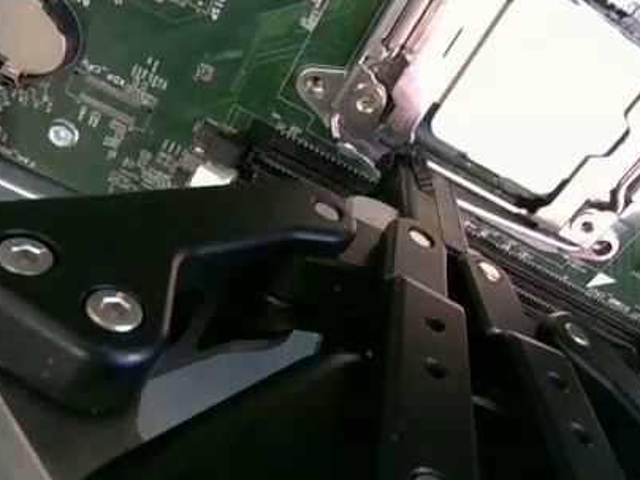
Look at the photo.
Pixel (111, 203) lies at roughly 9 cm from the camera.
Pixel (87, 316) lies at roughly 7 cm from the camera.
Pixel (547, 303) lies at roughly 19 cm from the camera.
Pixel (338, 262) lies at roughly 11 cm from the camera.
